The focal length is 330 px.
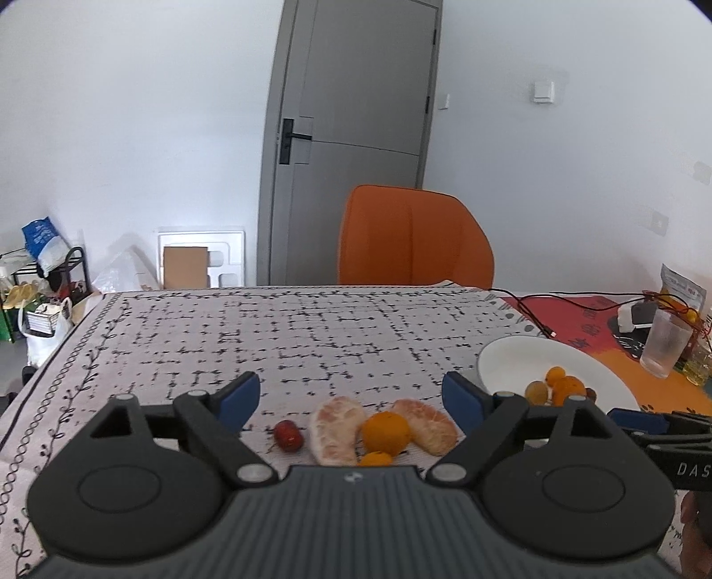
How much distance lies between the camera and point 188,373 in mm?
298

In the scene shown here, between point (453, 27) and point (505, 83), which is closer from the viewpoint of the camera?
point (505, 83)

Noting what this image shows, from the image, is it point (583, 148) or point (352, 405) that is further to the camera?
point (583, 148)

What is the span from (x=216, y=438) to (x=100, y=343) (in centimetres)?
36.2

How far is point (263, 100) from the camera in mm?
1379

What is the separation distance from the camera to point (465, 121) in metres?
1.36

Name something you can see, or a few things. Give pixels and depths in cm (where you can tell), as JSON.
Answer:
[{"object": "orange chair", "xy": [414, 236], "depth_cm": 87.8}, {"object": "small kumquat", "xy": [376, 459]}, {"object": "red fruit", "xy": [288, 435], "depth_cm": 22.9}, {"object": "drinking glass", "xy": [665, 343]}]

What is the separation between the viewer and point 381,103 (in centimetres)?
154.2

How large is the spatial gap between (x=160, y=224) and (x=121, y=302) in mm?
1298

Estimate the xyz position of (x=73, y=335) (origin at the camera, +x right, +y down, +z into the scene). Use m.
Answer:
(-0.361, 0.049, 0.311)

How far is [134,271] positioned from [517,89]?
1857mm

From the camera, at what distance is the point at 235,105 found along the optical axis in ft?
4.42

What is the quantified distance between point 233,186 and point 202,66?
672mm

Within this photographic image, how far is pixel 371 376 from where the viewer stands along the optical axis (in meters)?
0.34

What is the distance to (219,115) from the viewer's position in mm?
1345

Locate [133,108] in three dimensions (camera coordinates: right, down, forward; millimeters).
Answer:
(-1094, -938, 1174)

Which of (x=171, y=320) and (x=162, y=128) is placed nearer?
(x=171, y=320)

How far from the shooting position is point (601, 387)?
0.31 meters
